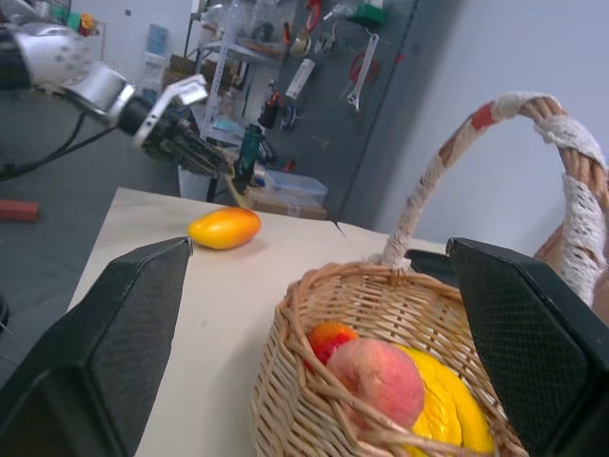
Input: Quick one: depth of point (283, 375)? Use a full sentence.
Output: Looking through the camera, point (283, 375) is about 20.9 centimeters away.
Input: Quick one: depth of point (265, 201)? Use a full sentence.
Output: Looking through the camera, point (265, 201) is about 119.1 centimeters away.
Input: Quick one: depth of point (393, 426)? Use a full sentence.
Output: Looking through the camera, point (393, 426) is about 16.1 centimeters away.
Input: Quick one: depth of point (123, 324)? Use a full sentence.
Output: Looking through the camera, point (123, 324) is about 6.2 centimeters away.
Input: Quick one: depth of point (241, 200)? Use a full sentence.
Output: Looking through the camera, point (241, 200) is about 121.9 centimeters away.
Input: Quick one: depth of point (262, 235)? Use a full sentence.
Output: Looking through the camera, point (262, 235) is about 58.0 centimeters away.
